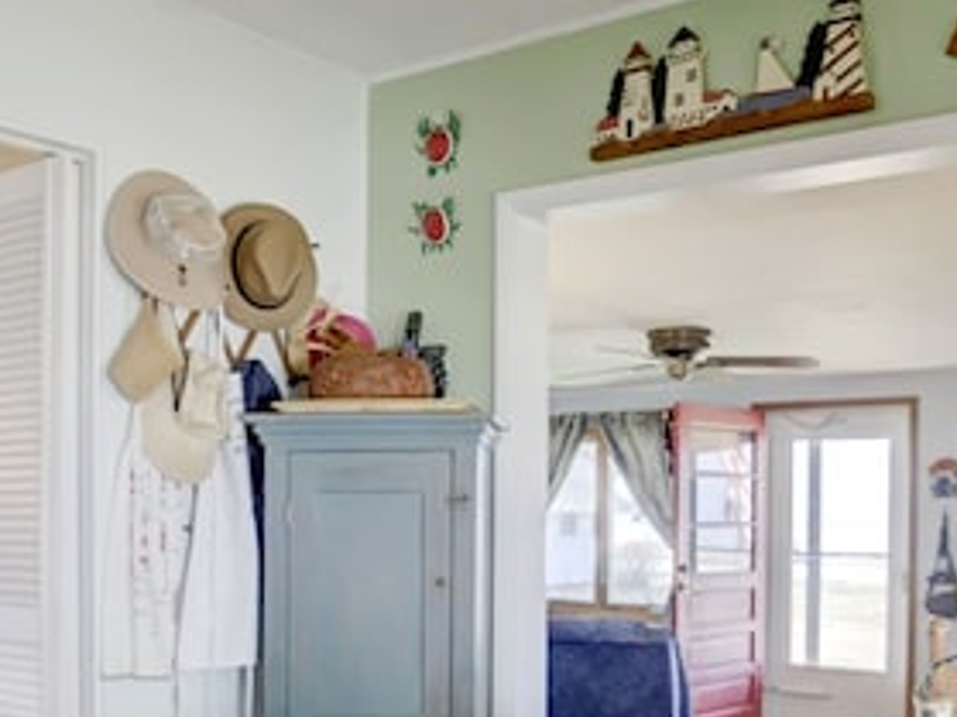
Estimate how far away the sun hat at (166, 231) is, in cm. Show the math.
Opposite edges: (166, 171), (166, 304)
Physical size ≈ 31.9 cm
Size in the image = 304 − 171 = 133 px
Focal length ≈ 1150 px
Distance from the camera = focal length × physical size / size in the image = 1150 × 31.9 / 133 = 275.8 cm
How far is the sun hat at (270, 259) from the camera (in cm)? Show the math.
Opposite edges: (270, 203), (270, 331)
Physical size ≈ 32.9 cm
Size in the image = 331 − 203 = 128 px
Distance from the camera = focal length × physical size / size in the image = 1150 × 32.9 / 128 = 295.6 cm
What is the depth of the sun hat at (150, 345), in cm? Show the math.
Opposite edges: (170, 313), (123, 398)
Physical size ≈ 23.2 cm
Size in the image = √((170 − 123)² + (398 − 313)²) = 97 px
Distance from the camera = focal length × physical size / size in the image = 1150 × 23.2 / 97 = 275.1 cm
